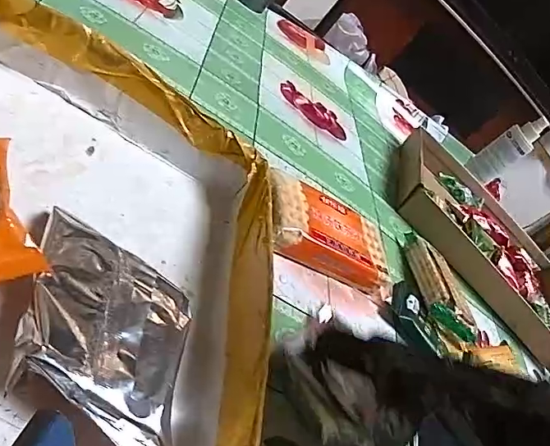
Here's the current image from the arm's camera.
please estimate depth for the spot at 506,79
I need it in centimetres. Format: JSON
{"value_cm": 180.2}
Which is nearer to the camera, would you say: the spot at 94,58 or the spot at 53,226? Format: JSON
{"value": "spot at 53,226"}
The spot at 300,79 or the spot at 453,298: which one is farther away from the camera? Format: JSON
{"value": "spot at 300,79"}
